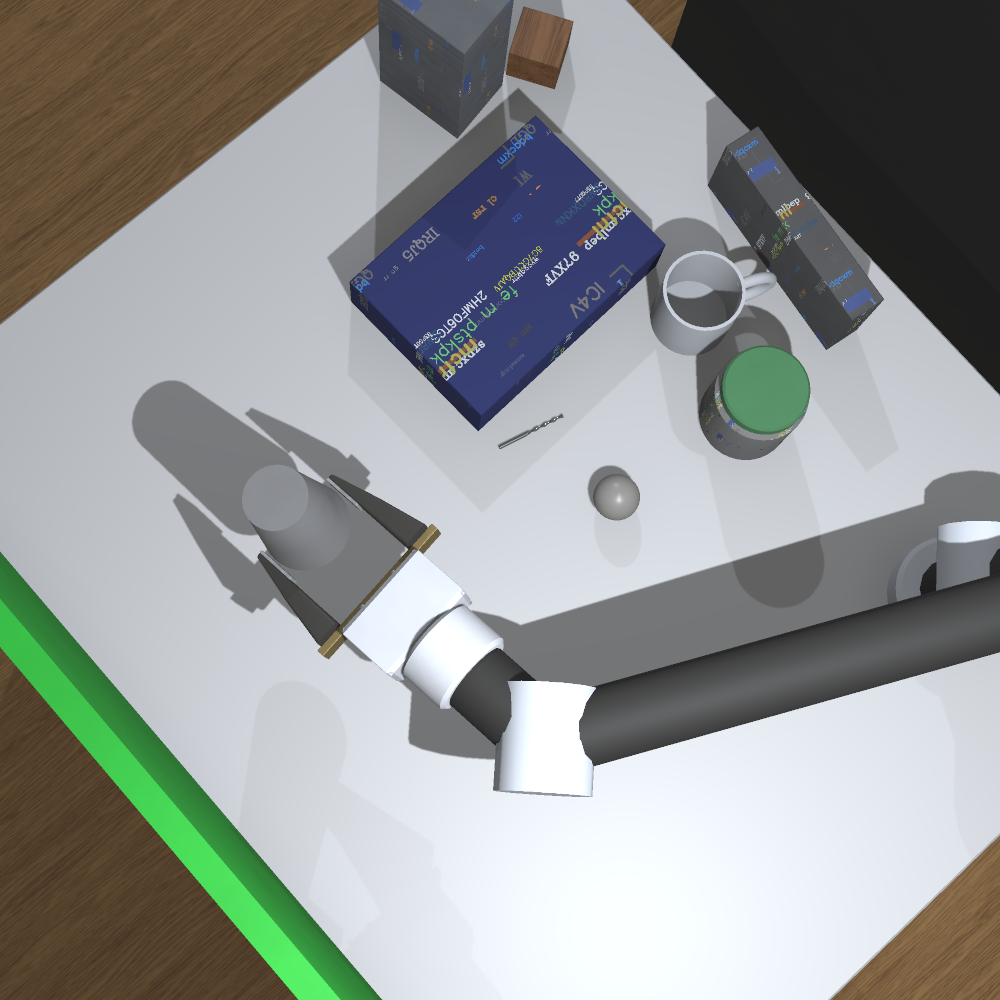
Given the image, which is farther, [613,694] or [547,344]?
[547,344]

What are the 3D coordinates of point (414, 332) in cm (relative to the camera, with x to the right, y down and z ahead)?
(-7.2, -14.0, 145.5)

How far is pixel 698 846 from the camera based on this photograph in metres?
1.446

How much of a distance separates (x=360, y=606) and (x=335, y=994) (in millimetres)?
287

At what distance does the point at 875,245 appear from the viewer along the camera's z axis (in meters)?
2.354

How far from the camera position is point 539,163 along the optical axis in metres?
1.490

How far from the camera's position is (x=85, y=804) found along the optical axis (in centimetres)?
224.4

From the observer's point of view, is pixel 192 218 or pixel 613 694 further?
pixel 192 218

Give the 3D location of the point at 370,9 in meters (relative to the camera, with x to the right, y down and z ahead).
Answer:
(-0.184, -0.698, 2.475)

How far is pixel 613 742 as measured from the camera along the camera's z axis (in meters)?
1.231

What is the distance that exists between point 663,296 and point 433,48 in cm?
27.8

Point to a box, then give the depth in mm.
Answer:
[506, 272], 1470 mm

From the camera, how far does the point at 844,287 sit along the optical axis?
1.449 m

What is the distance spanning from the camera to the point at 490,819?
56.72 inches

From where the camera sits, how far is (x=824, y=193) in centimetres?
236.8

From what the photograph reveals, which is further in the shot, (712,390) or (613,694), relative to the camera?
(712,390)

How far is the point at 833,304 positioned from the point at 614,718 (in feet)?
1.447

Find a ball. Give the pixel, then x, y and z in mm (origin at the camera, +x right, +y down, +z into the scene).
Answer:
[616, 497], at (98, -2, 1458)

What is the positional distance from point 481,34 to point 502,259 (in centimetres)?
18.8
